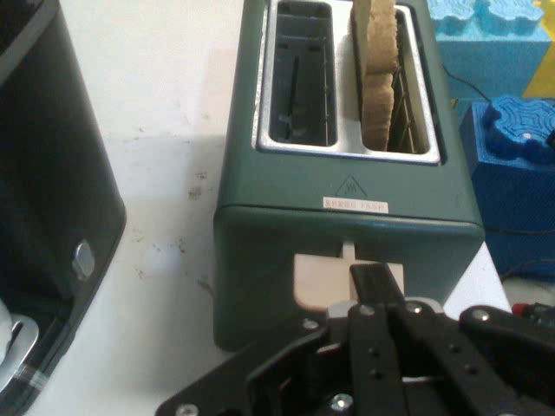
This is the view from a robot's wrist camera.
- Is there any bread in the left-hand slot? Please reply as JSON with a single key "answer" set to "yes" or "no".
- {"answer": "no"}
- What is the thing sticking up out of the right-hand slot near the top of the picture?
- A slice of bread
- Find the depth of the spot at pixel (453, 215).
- 24.2 cm
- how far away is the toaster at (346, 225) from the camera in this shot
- 23.6 cm
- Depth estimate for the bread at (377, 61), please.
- 25.7 cm
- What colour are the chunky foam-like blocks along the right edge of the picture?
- They are blue, one lighter and one darker.
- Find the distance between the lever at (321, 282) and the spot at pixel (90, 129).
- 18.6 cm
